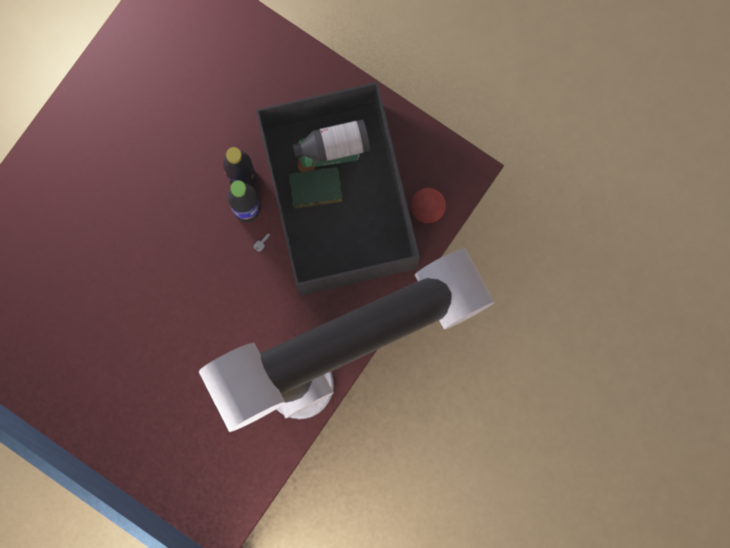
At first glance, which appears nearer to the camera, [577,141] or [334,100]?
[334,100]

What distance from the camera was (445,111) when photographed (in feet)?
12.929

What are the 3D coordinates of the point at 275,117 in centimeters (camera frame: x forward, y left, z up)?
(322.4, 19.1, 33.4)

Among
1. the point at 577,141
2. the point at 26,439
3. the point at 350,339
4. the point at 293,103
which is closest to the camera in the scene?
the point at 350,339

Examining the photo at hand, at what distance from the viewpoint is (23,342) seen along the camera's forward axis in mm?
3242

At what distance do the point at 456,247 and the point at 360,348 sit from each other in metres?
1.205

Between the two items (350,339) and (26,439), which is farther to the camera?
(26,439)

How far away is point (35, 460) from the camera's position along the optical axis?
2808mm

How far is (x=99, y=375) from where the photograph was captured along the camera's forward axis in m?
3.232

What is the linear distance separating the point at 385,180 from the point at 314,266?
24.5 cm

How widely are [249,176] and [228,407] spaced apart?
0.727 metres

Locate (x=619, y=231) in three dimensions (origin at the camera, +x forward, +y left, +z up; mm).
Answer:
(3896, -658, 109)

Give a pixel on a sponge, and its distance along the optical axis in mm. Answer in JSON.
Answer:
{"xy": [315, 187], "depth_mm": 3246}

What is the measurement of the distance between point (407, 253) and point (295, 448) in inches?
19.01

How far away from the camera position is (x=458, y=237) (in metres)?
3.894

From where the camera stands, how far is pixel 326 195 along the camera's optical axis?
3.243m

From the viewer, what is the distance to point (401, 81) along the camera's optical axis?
395.2cm

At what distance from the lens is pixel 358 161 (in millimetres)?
3294
